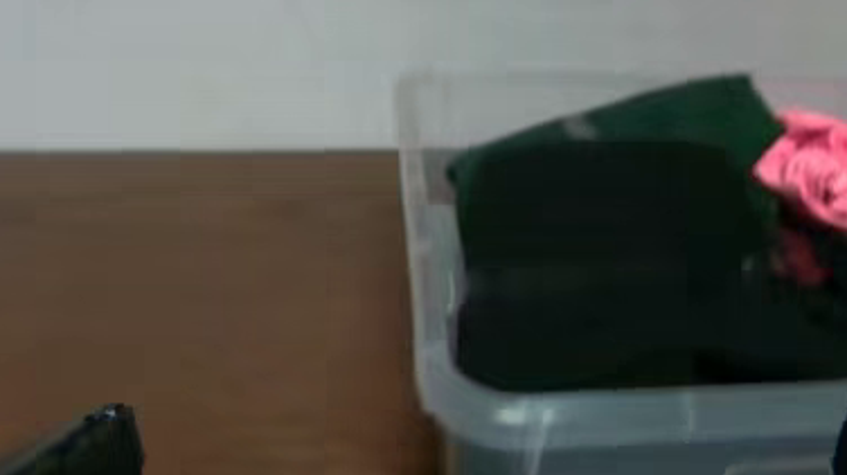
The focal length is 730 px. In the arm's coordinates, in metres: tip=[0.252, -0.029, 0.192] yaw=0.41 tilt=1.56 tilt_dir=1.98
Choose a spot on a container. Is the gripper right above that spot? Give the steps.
Container: pixel (649, 428)
Spot straight below the gripper: below the picture
Gap right in the picture ≈ 0.054 m
Gap up in the picture ≈ 0.077 m
Picture right, in the arm's axes = (cos(yaw), sin(yaw)) = (cos(0.41), sin(0.41)) = (0.917, 0.399)
Picture up, in the arm's axes = (-sin(yaw), cos(yaw)) = (-0.399, 0.917)
Move = gap right · picture right + gap up · picture up = 0.054 · (0.917, 0.399) + 0.077 · (-0.399, 0.917) = (0.019, 0.092) m
Target = tip + move = (0.252, -0.029) + (0.019, 0.092) = (0.271, 0.063) m
Length of the move = √(0.019² + 0.092²) = 0.094 m
Lined up (within 0.02 m)? 0.094 ≥ 0.02, so no
